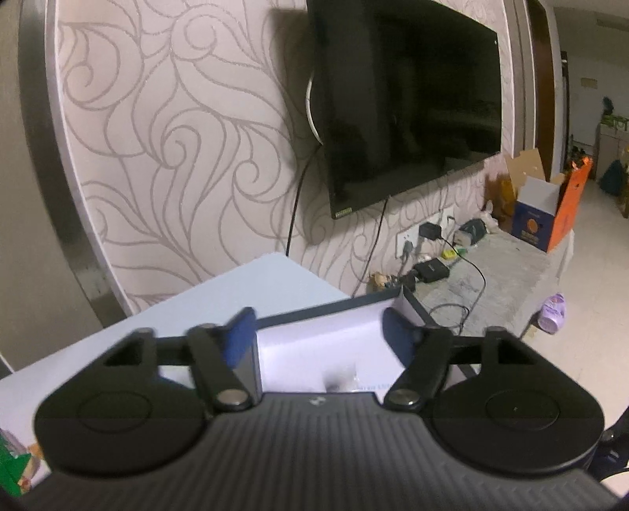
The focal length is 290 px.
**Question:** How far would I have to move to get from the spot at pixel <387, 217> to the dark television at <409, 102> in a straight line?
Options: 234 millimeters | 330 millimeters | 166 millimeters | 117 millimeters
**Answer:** 330 millimeters

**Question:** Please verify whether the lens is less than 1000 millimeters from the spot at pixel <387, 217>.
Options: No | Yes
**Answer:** Yes

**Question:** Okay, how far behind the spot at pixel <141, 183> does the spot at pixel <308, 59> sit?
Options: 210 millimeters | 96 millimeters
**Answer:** 96 millimeters

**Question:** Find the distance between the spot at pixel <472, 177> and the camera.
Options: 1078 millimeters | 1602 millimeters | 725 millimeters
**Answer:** 1078 millimeters

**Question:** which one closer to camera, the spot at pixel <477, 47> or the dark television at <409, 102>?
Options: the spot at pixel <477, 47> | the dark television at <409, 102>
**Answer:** the dark television at <409, 102>

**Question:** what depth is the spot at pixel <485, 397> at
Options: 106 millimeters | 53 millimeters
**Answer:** 53 millimeters

